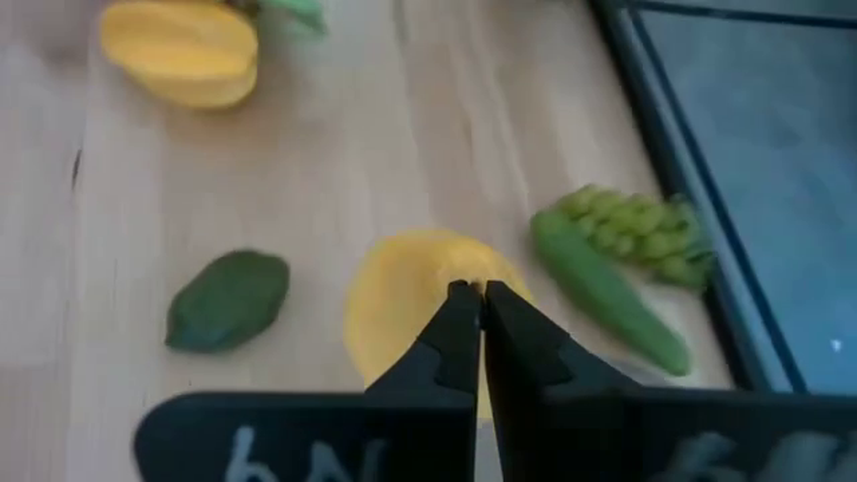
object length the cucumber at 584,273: 16.8 cm.
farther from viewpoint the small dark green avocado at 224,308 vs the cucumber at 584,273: The cucumber.
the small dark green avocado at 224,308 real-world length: 7.2 cm.
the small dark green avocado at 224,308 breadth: 4.5 cm.
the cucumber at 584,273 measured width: 3.9 cm.
